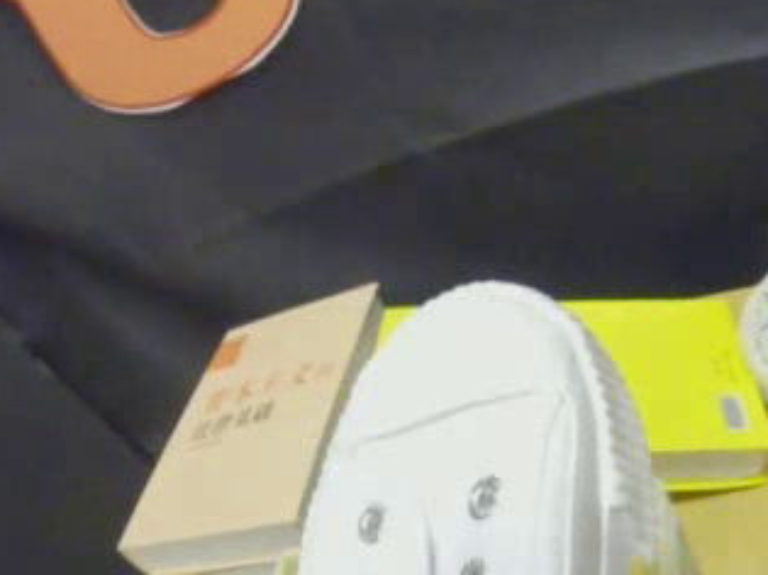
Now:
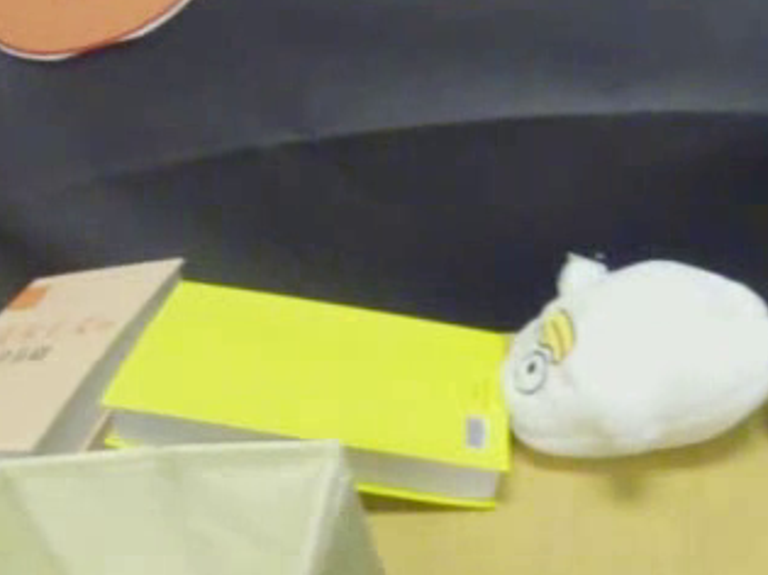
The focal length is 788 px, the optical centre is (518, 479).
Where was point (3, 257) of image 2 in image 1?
[182, 316]
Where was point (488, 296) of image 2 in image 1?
[678, 263]
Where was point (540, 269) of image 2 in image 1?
[737, 230]
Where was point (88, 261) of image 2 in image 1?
[275, 304]
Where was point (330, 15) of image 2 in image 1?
[443, 8]
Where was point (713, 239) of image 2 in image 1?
out of view
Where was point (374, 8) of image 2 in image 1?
out of view
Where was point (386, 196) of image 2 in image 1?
[563, 178]
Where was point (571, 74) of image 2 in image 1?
[713, 24]
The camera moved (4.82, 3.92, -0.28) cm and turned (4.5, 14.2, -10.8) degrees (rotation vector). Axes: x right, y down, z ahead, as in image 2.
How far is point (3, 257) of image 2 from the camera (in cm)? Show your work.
Match in image 1: (182, 316)
Lens distortion: too large to triangulate
Depth ≈ 63.9 cm
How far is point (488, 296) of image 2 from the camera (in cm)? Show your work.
Match in image 1: (678, 263)
Lens distortion: too large to triangulate
Depth ≈ 72.1 cm
